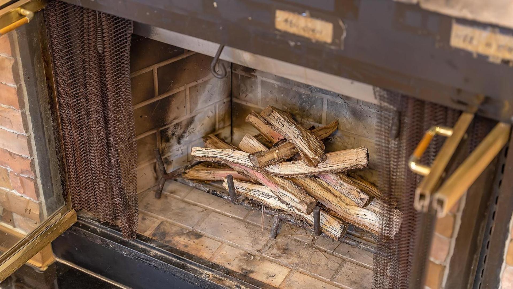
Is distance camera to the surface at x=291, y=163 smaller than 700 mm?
No
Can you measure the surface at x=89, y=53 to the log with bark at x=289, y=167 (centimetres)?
49.6 cm
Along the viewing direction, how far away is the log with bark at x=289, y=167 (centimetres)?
179.9 cm
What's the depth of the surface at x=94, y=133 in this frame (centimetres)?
166.6 cm
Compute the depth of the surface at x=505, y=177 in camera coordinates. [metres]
1.279 m
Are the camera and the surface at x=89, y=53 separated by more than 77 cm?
Yes
